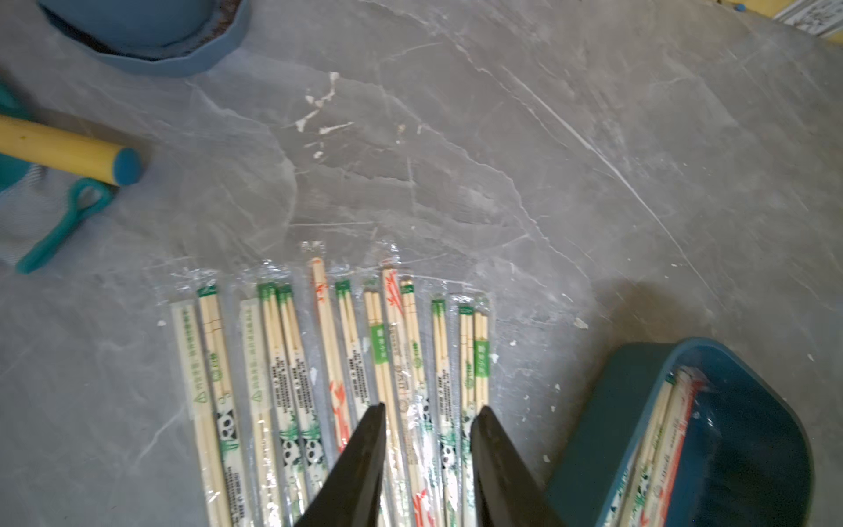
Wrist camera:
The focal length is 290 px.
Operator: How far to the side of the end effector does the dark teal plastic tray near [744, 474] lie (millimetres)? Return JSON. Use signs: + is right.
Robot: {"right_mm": 282}
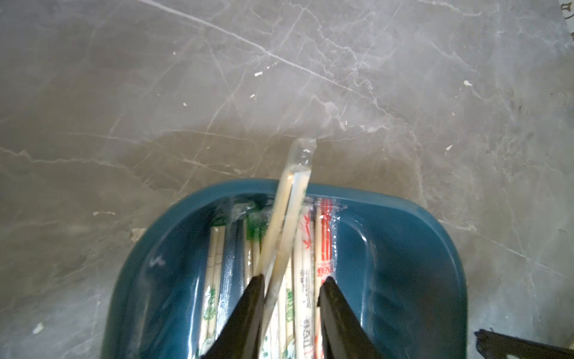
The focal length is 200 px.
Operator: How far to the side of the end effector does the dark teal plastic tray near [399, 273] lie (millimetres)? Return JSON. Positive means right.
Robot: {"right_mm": 76}
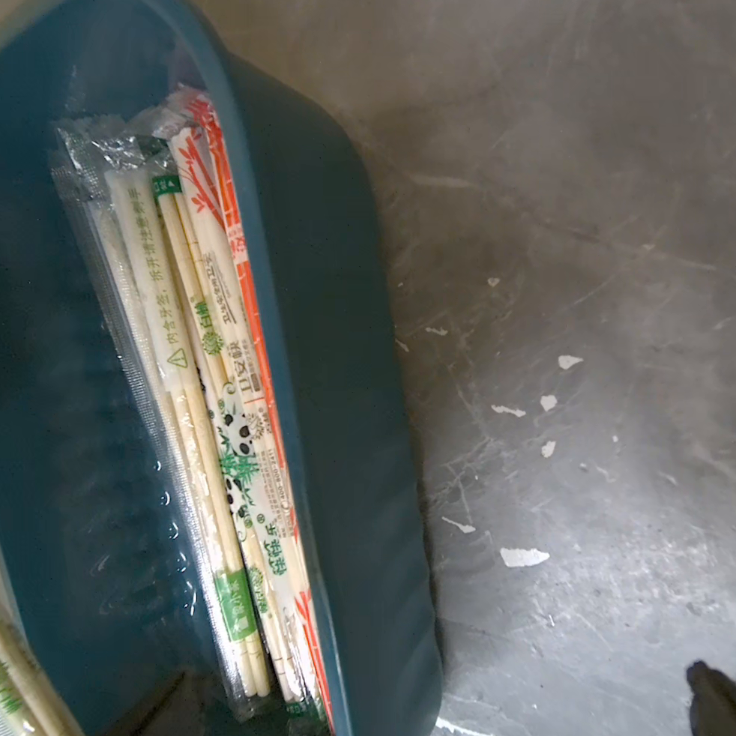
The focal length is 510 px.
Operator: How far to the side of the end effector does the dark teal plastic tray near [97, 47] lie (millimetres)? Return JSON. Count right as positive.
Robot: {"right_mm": -90}
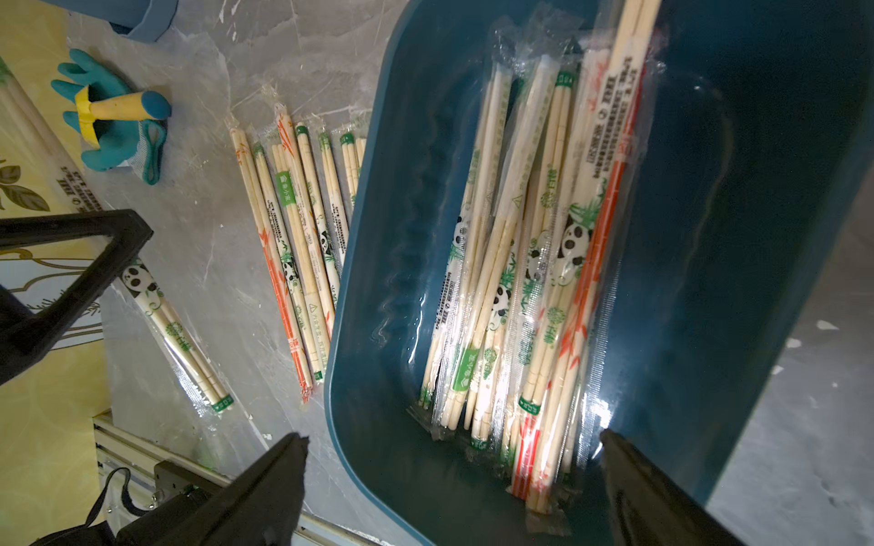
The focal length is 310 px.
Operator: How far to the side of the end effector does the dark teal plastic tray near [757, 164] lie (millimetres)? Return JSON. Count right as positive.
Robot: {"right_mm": 131}
